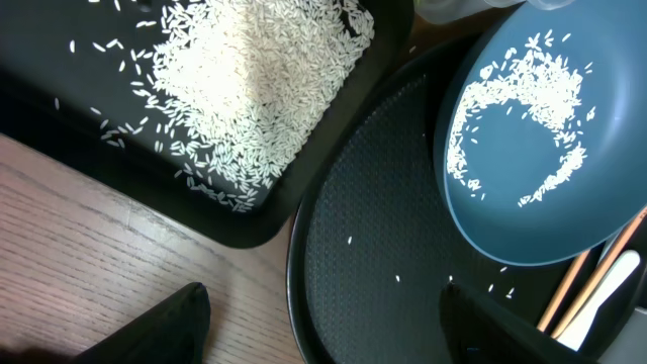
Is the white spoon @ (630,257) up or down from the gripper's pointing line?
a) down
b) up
a
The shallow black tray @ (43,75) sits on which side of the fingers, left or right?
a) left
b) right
a
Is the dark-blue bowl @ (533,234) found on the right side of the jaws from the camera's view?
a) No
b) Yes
b
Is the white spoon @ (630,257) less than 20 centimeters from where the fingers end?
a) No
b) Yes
a
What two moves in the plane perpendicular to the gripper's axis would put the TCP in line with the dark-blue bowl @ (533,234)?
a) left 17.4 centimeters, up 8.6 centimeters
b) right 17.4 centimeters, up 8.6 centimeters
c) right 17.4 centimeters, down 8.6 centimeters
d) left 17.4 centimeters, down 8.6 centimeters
c
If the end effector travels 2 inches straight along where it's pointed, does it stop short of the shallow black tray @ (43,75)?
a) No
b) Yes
b
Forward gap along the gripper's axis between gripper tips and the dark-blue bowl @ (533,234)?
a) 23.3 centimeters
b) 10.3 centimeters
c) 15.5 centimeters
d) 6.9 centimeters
c
